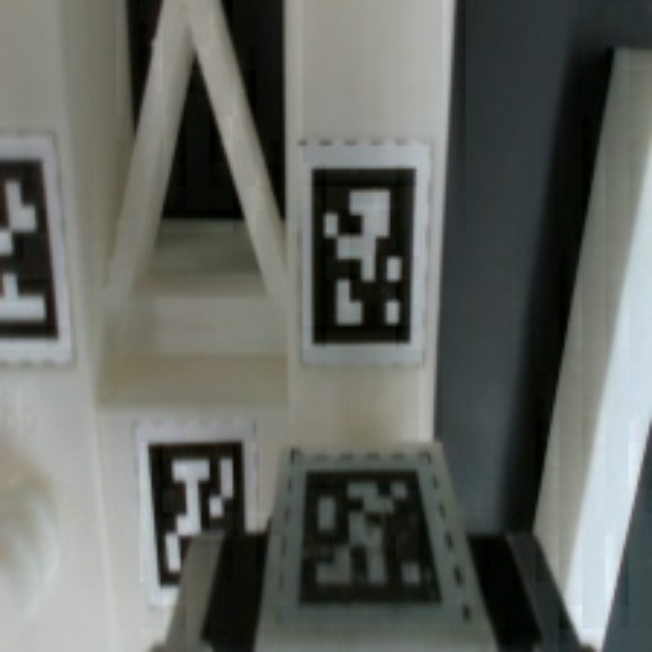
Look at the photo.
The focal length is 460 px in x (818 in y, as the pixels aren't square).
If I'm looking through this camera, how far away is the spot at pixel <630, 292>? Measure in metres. 0.162 m.
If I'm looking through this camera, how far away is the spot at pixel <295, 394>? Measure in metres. 0.100 m.
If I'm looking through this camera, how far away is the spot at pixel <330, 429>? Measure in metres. 0.102 m.
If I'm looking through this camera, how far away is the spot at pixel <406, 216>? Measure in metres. 0.093 m.
